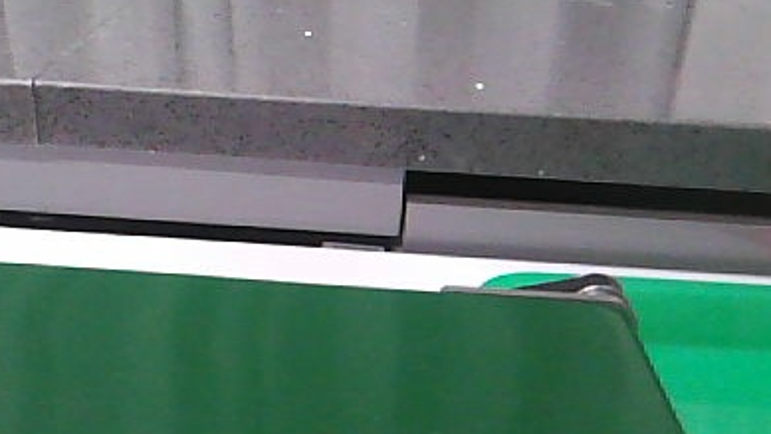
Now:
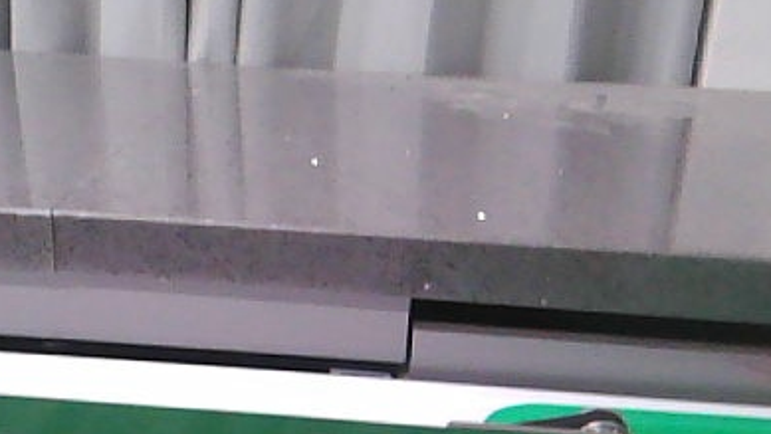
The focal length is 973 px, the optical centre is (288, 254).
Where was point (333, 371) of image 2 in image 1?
[326, 244]
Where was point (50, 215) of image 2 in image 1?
[32, 84]
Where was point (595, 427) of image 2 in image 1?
[591, 290]
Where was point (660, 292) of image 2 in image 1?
[661, 161]
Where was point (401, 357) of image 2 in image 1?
[394, 230]
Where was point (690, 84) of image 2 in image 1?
out of view
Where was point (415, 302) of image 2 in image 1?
[409, 174]
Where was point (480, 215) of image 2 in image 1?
[478, 85]
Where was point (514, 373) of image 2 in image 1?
[510, 245]
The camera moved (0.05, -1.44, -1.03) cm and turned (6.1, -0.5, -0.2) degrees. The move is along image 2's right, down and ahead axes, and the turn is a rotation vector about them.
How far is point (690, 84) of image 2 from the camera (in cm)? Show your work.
Same point in image 1: out of view, so can't triangulate
Depth ≈ 115.0 cm
